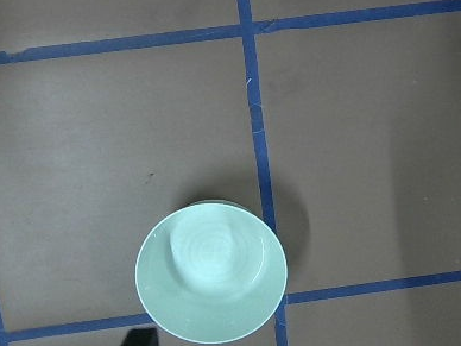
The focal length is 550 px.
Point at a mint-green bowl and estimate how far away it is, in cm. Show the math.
Pixel: (210, 265)
Opposite edges: (160, 222), (261, 324)
Span in the image = sqrt((261 - 160)**2 + (324 - 222)**2) = 144 px
Physical span ~ 11.7 cm
Distance from the camera = focal length * physical span / span in the image = 550 * 11.7 / 144 = 44.7 cm
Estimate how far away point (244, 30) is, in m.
0.437
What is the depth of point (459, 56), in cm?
45.4
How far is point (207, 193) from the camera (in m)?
0.463
